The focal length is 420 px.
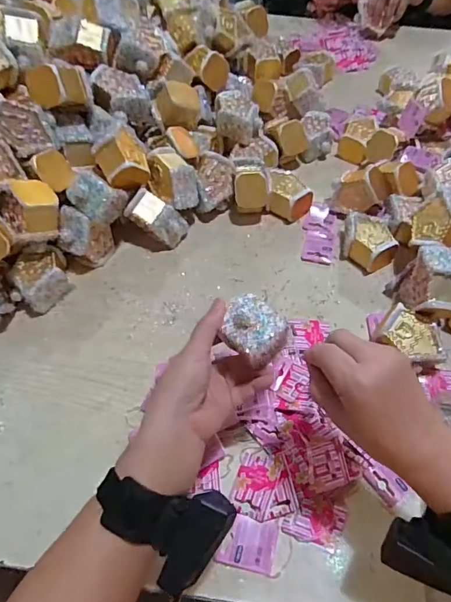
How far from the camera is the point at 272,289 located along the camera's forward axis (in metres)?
0.590

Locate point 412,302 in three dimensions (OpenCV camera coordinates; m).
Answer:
(0.237, 0.003, 0.500)

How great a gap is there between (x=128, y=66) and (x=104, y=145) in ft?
0.612

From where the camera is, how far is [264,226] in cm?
65.7

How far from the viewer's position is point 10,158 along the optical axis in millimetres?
564

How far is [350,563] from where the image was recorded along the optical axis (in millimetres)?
397

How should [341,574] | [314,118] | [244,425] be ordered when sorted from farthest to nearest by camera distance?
[314,118] > [244,425] > [341,574]

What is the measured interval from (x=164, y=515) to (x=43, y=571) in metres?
0.089

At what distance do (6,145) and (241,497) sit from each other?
50.0 centimetres

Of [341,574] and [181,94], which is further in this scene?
[181,94]

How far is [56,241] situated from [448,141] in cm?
63.1

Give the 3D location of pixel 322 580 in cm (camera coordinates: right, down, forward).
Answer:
(9.7, 27.5, 39.3)

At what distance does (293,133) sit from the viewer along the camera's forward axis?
680mm

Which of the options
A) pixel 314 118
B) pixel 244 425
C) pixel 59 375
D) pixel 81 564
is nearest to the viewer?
pixel 81 564

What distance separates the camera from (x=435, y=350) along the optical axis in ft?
1.537

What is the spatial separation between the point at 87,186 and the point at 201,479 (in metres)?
0.382

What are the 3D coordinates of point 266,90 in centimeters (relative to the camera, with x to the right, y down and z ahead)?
(7.8, -35.8, 73.6)

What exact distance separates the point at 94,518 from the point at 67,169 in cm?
44.3

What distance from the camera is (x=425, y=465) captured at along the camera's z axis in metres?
0.283

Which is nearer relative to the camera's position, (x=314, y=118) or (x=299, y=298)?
(x=299, y=298)

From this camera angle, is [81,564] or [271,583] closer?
[81,564]

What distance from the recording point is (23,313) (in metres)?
0.601

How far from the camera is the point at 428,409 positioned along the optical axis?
293mm
